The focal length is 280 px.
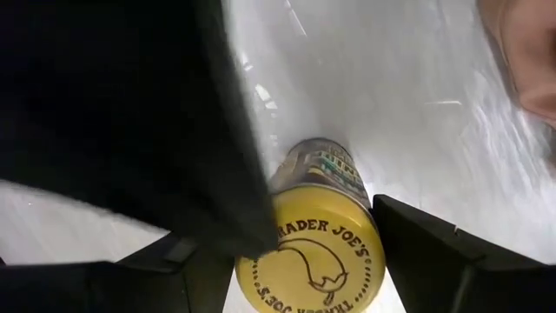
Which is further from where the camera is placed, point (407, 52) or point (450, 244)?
point (407, 52)

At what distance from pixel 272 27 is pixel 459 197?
0.166 meters

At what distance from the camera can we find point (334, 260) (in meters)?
0.092

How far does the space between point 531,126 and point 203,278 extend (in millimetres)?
205

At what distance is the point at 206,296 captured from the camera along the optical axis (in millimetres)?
70

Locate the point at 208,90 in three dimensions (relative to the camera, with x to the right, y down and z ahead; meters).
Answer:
(-0.010, -0.008, 0.035)

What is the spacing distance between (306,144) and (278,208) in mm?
94

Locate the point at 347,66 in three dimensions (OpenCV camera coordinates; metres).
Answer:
(0.040, -0.057, 0.178)

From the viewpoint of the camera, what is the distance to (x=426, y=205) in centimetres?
19.1

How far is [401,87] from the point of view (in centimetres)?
17.6

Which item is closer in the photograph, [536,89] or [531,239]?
[536,89]

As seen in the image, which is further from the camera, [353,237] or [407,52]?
[407,52]

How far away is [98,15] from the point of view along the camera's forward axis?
27 mm

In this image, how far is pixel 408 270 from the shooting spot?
0.265 feet

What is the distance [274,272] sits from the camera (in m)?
0.093

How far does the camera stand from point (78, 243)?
24.0 centimetres

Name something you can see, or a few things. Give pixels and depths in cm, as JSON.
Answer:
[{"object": "yellow lid", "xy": [314, 256], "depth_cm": 9.2}]

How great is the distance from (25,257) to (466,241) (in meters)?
0.342
